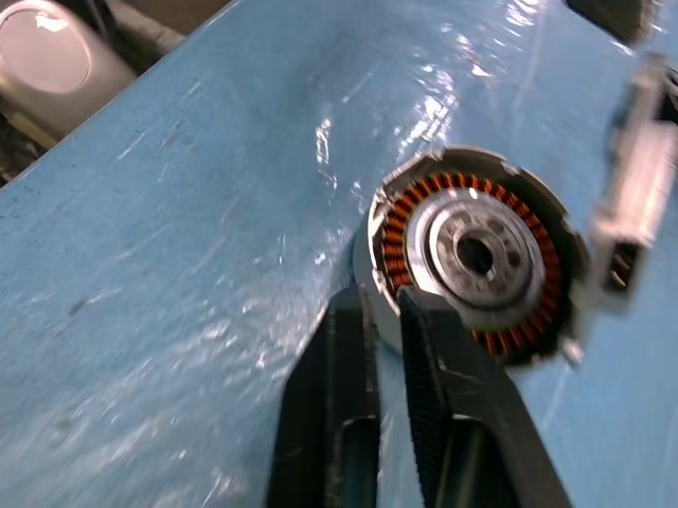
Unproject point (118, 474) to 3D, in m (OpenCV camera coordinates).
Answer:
(-0.068, 0.069, 0.130)

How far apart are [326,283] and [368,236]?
0.034 meters

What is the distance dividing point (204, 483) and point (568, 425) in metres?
0.146

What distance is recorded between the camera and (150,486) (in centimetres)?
13.1

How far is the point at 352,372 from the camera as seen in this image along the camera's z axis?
0.220 ft

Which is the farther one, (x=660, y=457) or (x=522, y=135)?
(x=522, y=135)

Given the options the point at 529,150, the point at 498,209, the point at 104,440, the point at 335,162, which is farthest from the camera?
the point at 529,150

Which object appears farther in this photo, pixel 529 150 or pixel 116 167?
pixel 529 150

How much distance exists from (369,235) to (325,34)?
14.2 cm

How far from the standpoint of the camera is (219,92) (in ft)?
0.648

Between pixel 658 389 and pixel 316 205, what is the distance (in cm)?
18.1

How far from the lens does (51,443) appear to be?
128 mm

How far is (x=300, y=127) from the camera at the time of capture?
0.201 metres

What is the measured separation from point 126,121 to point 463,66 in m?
0.189

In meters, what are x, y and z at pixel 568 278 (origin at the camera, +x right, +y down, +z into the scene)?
(0.085, 0.009, 0.153)

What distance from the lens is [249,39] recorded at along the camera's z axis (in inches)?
8.44

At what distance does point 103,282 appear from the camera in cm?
15.0

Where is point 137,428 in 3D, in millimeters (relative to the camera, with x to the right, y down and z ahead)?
(-65, 57, 136)

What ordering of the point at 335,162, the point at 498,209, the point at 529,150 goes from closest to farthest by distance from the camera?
the point at 498,209
the point at 335,162
the point at 529,150

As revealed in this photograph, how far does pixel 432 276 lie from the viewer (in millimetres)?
146

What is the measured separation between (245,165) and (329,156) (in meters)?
0.040

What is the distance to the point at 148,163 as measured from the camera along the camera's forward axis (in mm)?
174

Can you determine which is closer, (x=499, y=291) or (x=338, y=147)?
(x=499, y=291)
